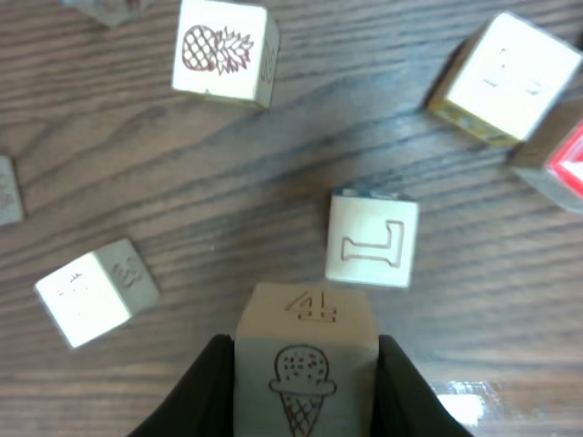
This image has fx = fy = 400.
<question>how far away is the spot at (300, 51) from the camera in this shot</question>
<answer>approximately 6.2 inches</answer>
<question>how far away is the spot at (230, 302) from the camera in this shot</question>
<answer>approximately 7.0 inches</answer>
<question>how far away is the spot at (484, 222) from the camera in this shot</question>
<answer>approximately 6.2 inches</answer>
<question>how far away is the spot at (26, 41) from the camera in this shot</question>
<answer>approximately 6.7 inches</answer>
<question>how far away is the spot at (345, 44) from the camera in this shot</question>
<answer>approximately 6.1 inches</answer>
<question>how far away is the spot at (214, 285) from the camera in this shot</question>
<answer>approximately 7.0 inches</answer>
